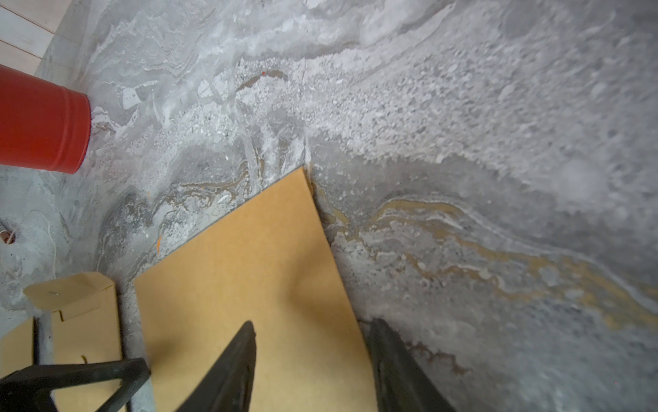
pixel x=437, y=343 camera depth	8.8 centimeters
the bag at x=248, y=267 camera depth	13.0 centimeters
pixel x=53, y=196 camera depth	30.7 centimeters
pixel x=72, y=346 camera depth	24.3 centimeters
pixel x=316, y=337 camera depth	10.7 centimeters
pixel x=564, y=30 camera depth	7.6 centimeters
